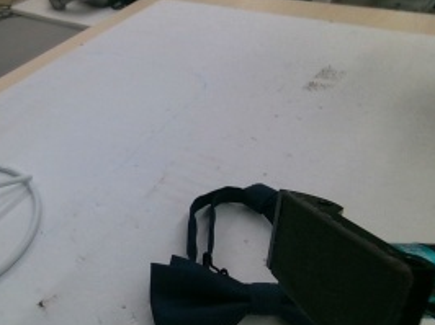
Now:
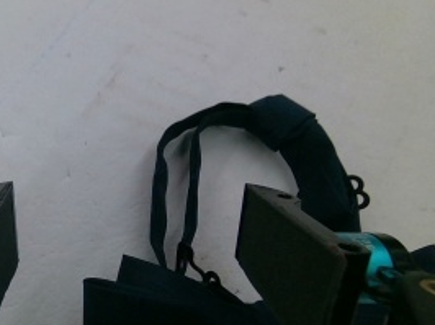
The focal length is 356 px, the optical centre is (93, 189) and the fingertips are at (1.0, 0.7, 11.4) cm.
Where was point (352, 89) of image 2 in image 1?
[309, 185]
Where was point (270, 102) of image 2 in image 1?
[255, 187]
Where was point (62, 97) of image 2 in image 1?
[133, 186]
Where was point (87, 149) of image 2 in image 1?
[148, 214]
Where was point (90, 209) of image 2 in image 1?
[150, 245]
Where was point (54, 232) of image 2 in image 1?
[128, 256]
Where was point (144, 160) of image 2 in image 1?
[183, 220]
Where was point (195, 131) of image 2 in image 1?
[212, 205]
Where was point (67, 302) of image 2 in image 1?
[137, 293]
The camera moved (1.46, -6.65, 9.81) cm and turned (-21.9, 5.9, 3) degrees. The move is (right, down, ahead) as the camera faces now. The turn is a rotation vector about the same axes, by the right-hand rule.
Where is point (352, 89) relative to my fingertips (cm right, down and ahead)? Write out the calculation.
Match in image 1: (309, 185)
Lens distortion: small
Without the rotation = (309, 185) rotated by (21.9, -5.9, -3) degrees = (273, 34)
Shift in x = 273 - 352 = -79 px
Pixels from centre = 273 - 93 = 180 px
Depth = (focal length * move right - pixels from centre * move ahead) / shift = (356 * 1.46 - 180 * 9.81) / (-79) = (519.76 - 1765.8) / (-79) = -1246.04 / (-79) = 15.8 cm
Right of the camera = (x - centre x) * depth / focal length = (352 - 93) * 15.8 / 356 = 11.5 cm
Down from the camera = (y - centre y) * depth / focal length = (89 - 189) * 15.8 / 356 = -4.4 cm
From the fingertips = (right, down, depth) - fingertips = (11.5, -4.4, 15.8) - (1.0, 0.7, 11.4) = (10.5, -5.1, 4.4) cm
Between the fingers? no
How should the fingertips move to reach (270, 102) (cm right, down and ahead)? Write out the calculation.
Match in image 1: (255, 187)
Lens distortion: small
Without the rotation = (255, 187) rotated by (21.9, -5.9, -3) degrees = (220, 38)
Shift in y = 38 - 102 = -64 px
Pixels from centre = 38 - 189 = -151 px
Depth = (focal length * move down - pixels from centre * move ahead) / shift = (356 * (-6.65) - (-151) * 9.81) / (-64) = (-2367.4 - (-1481.31)) / (-64) = -886.09 / (-64) = 13.8 cm
Right of the camera = (x - centre x) * depth / focal length = (270 - 93) * 13.8 / 356 = 6.9 cm
Down from the camera = (y - centre y) * depth / focal length = (102 - 189) * 13.8 / 356 = -3.4 cm
From the fingertips = (right, down, depth) - fingertips = (6.9, -3.4, 13.8) - (1.0, 0.7, 11.4) = (5.9, -4.1, 2.4) cm
Between the fingers? no
